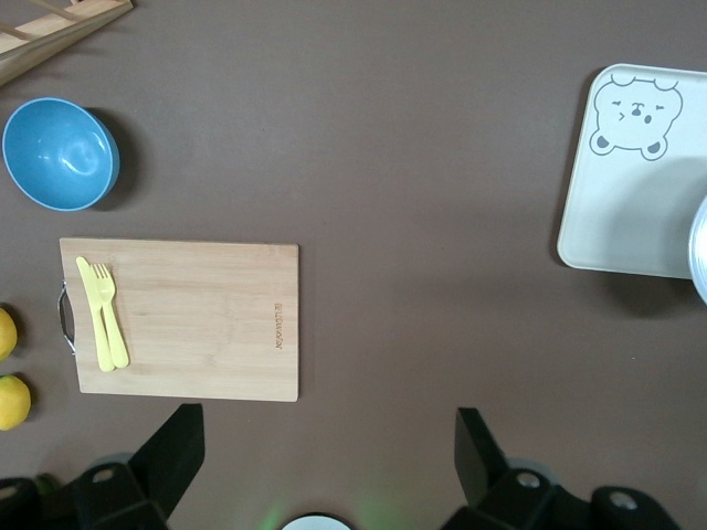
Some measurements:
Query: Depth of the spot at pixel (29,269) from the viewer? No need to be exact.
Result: Approximately 61 centimetres.
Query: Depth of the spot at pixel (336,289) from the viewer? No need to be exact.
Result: Approximately 61 centimetres.
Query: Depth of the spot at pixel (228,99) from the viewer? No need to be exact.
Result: Approximately 56 centimetres.
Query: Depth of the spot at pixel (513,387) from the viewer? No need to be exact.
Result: Approximately 65 centimetres.
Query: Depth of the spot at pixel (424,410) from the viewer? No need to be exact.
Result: Approximately 66 centimetres.
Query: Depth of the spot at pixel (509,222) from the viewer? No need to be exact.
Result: Approximately 59 centimetres.
